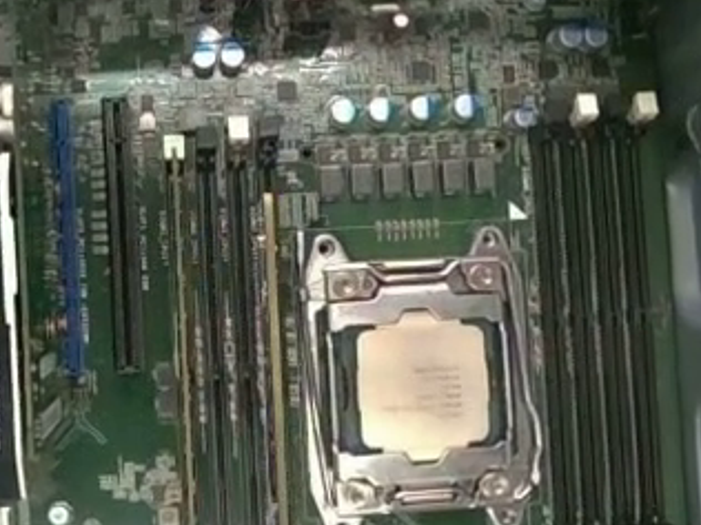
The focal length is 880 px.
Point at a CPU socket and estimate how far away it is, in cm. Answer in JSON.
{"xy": [415, 377], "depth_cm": 28.9}
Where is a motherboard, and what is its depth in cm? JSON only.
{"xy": [114, 278], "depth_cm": 29.1}
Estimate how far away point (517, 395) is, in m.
0.295
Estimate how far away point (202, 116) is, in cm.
29.6
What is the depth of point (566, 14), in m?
0.305
